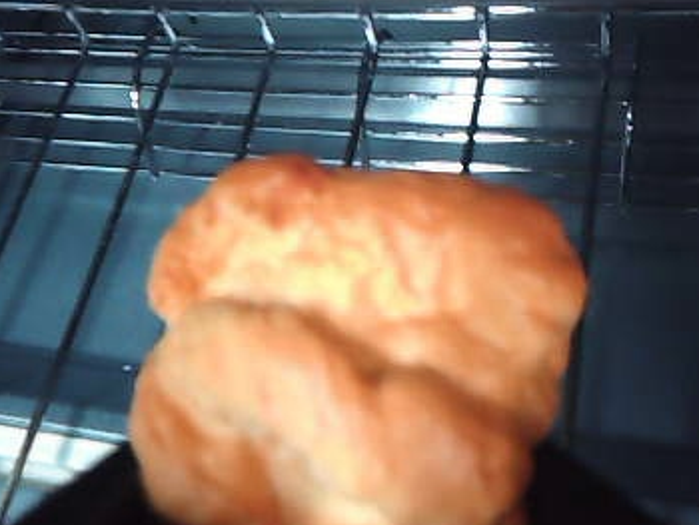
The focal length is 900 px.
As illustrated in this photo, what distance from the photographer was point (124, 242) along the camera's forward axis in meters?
0.246

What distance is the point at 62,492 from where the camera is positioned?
10.1 centimetres

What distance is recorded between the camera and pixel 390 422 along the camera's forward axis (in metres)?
0.091

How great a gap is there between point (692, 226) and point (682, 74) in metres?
0.043

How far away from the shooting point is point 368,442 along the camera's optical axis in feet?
0.294

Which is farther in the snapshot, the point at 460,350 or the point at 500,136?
the point at 500,136

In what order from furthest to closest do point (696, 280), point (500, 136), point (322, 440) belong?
point (500, 136) → point (696, 280) → point (322, 440)

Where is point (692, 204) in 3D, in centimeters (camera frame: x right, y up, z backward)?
(8.5, 1.4, -22.5)

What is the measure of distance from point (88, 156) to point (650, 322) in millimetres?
162

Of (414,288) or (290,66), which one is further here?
(290,66)

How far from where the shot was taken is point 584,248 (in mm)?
220

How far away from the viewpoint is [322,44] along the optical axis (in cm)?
26.0

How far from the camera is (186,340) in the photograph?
9.8cm

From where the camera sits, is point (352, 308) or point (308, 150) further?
point (308, 150)

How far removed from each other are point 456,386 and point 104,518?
0.128 feet

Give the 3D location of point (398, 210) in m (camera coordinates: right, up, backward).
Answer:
(0.005, 0.006, -0.100)

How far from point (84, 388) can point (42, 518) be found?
0.417 feet

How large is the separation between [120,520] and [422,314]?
0.040 m

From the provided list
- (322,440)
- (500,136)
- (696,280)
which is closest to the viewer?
(322,440)

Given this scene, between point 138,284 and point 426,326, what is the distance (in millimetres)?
156

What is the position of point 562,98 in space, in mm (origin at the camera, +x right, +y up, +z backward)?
(57, 44, -241)

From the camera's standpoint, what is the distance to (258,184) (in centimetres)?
10.3

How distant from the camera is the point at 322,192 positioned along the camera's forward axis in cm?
10.2
